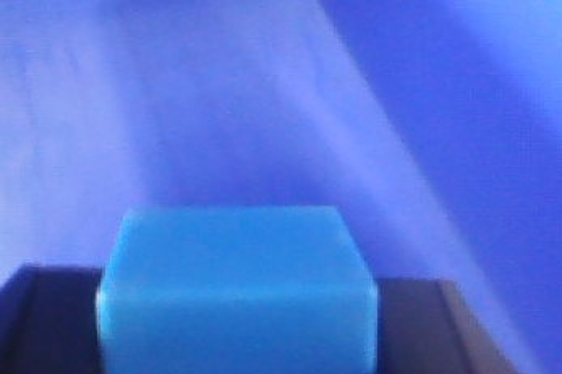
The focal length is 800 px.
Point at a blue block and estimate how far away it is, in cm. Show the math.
Pixel: (238, 311)
Opposite edges: (106, 371), (373, 367)
Apparent size = √((373 - 106)² + (371 - 367)²) = 267 px
Physical size ≈ 3.1 cm
Depth = focal length · physical size / apparent size = 800 · 3.1 / 267 = 9.3 cm
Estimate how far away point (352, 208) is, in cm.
36.5
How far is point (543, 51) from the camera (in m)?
0.27
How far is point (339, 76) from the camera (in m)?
0.42
